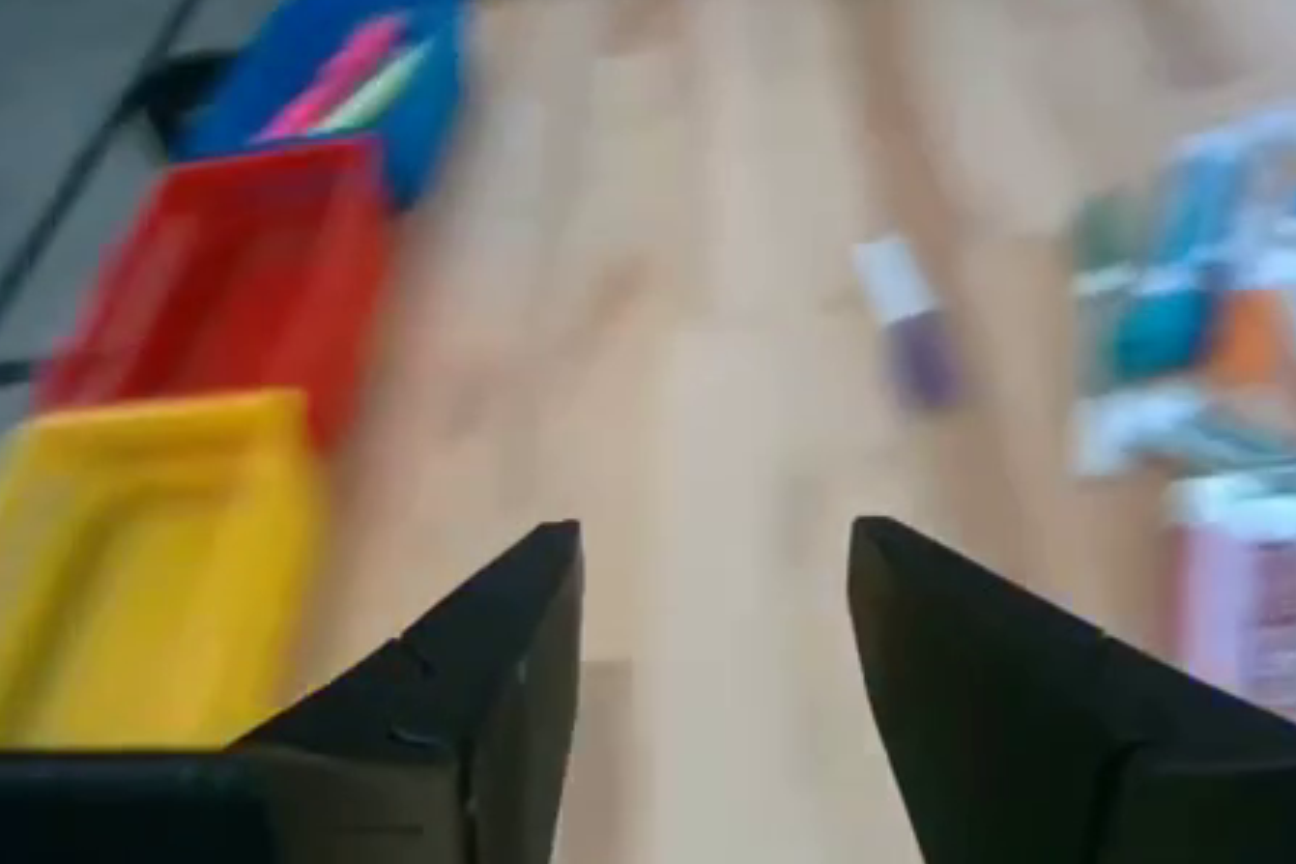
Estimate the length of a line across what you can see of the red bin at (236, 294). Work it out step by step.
Real size ≈ 12.0 cm
Opposite edges: (106, 261), (376, 298)
Size in the image = √((376 − 106)² + (298 − 261)²) = 273 px
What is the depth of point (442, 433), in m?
0.383
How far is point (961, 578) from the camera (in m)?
0.088
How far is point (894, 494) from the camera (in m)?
0.323
